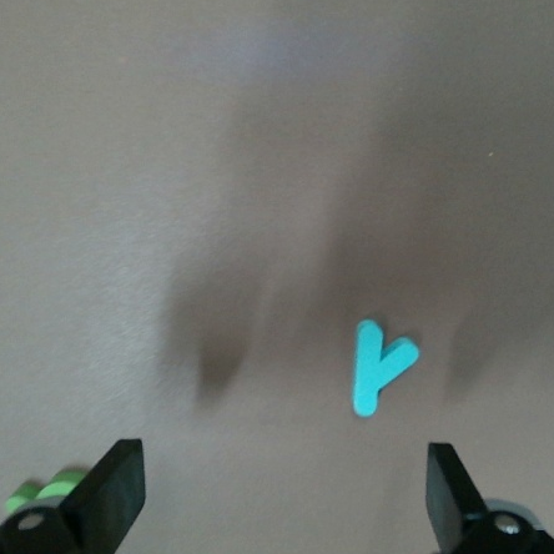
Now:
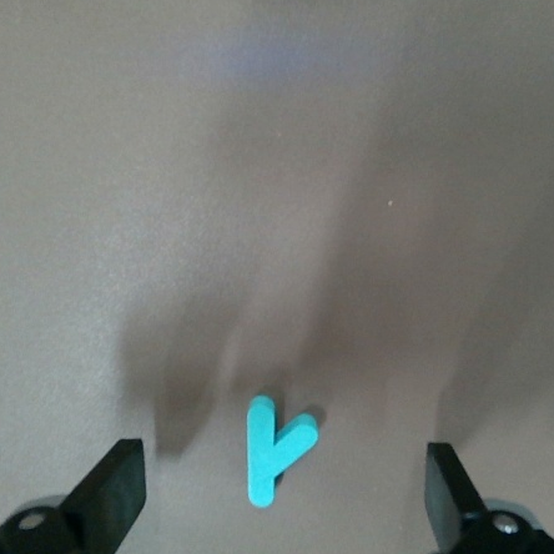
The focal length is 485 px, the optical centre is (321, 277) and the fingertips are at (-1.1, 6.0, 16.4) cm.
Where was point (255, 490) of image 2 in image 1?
[360, 400]
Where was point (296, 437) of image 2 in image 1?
[399, 355]
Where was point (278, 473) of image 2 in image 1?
[382, 386]
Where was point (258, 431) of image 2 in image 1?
[368, 348]
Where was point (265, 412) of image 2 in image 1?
[374, 332]
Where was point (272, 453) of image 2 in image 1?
[378, 368]
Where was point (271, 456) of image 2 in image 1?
[377, 371]
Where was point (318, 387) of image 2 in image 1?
[410, 315]
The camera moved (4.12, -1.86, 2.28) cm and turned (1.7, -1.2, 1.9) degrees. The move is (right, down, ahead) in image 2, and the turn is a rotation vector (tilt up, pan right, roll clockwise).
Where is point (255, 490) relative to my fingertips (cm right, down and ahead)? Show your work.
Match in image 1: (360, 400)
Lens distortion: small
With the camera's turn undone = (360, 400) rotated by (-1.7, 1.2, -1.9) degrees = (375, 414)
Parallax in x = 375 − 255 = 120 px
Pixels from centre = 375 − 321 = 54 px
Depth = (focal length × move right − pixels from centre × move ahead) ÷ parallax = (485 × 4.12 − 54 × 2.28) ÷ 120 = (1998.2 − 123.12) ÷ 120 = 1875.08 ÷ 120 = 15.6 cm
Right of the camera = (x − centre x) × depth ÷ focal length = (255 − 321) × 15.6 ÷ 485 = -2.1 cm
Down from the camera = (y − centre y) × depth ÷ focal length = (490 − 277) × 15.6 ÷ 485 = 6.9 cm
Offset = (right, down, depth) − fingertips = (-2.1, 6.9, 15.6) − (-1.1, 6.0, 16.4) = (-1.0, 0.9, -0.8) cm
Between the fingers? yes
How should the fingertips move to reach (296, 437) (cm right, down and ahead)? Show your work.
Match in image 1: (399, 355)
Lens distortion: small
With the camera's turn undone = (399, 355) rotated by (-1.7, 1.2, -1.9) degrees = (413, 367)
Parallax in x = 413 − 296 = 117 px
Pixels from centre = 413 − 321 = 92 px
Depth = (focal length × move right − pixels from centre × move ahead) ÷ parallax = (485 × 4.12 − 92 × 2.28) ÷ 117 = (1998.2 − 209.76) ÷ 117 = 1788.44 ÷ 117 = 15.3 cm
Right of the camera = (x − centre x) × depth ÷ focal length = (296 − 321) × 15.3 ÷ 485 = -0.8 cm
Down from the camera = (y − centre y) × depth ÷ focal length = (437 − 277) × 15.3 ÷ 485 = 5.0 cm
Offset = (right, down, depth) − fingertips = (-0.8, 5.0, 15.3) − (-1.1, 6.0, 16.4) = (0.3, -1.0, -1.1) cm
Between the fingers? maybe
